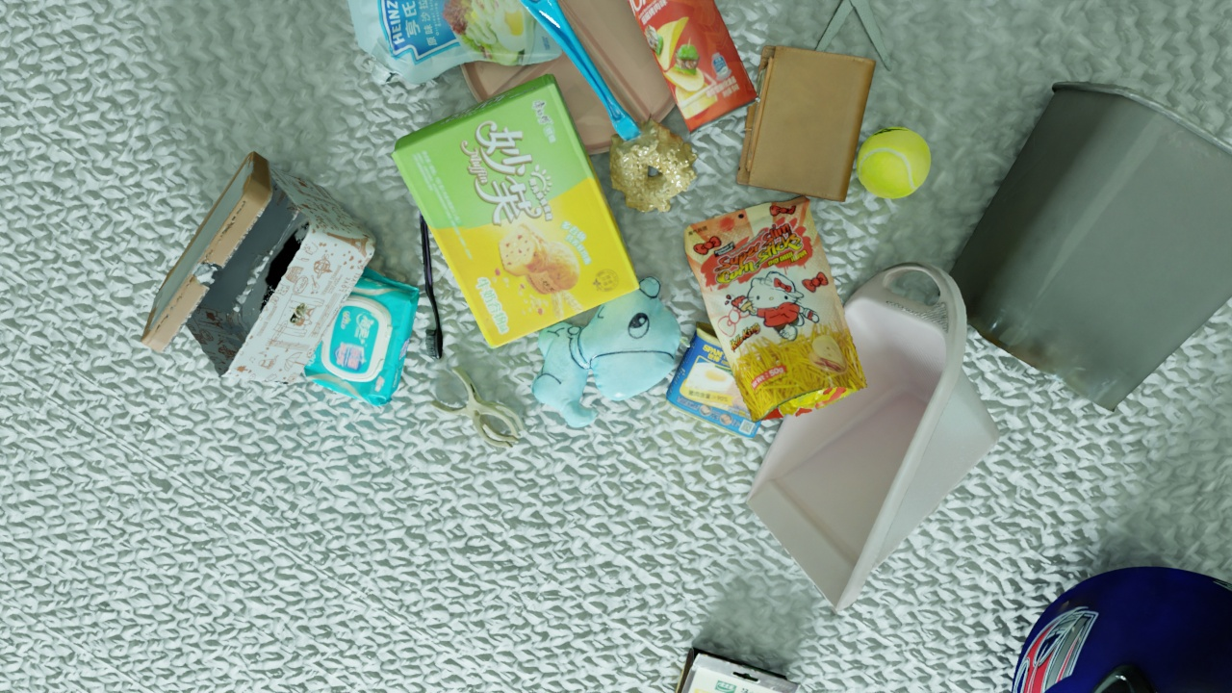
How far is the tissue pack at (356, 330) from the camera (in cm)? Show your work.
Edges: (390, 278), (343, 394)
Physical span parallel to the image plane: about 12.6 cm
Apparent span = sqrt((390 - 343)^2 + (394 - 278)^2) = 125 px
Focal length: about 880 px
Depth = focal length * physical span / apparent span = 880 * 12.6 / 125 = 88.7 cm
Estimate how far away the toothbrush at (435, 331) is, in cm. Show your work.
Edges: (425, 220), (433, 358)
Physical span parallel to the image plane: about 13.9 cm
Apparent span = sqrt((433 - 425)^2 + (358 - 220)^2) = 138 px
Depth = focal length * physical span / apparent span = 880 * 13.9 / 138 = 88.6 cm
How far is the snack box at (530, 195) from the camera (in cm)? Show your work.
Edges: (473, 107), (565, 320)
Physical span parallel to the image plane: about 21.6 cm
Apparent span = sqrt((565 - 473)^2 + (320 - 107)^2) = 232 px
Depth = focal length * physical span / apparent span = 880 * 21.6 / 232 = 81.9 cm
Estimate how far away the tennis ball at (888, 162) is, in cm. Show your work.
Edges: (855, 163), (931, 163)
Physical span parallel to the image plane: about 7.0 cm
Apparent span = 931 - 855 = 76 px
Depth = focal length * physical span / apparent span = 880 * 7.0 / 76 = 81.1 cm
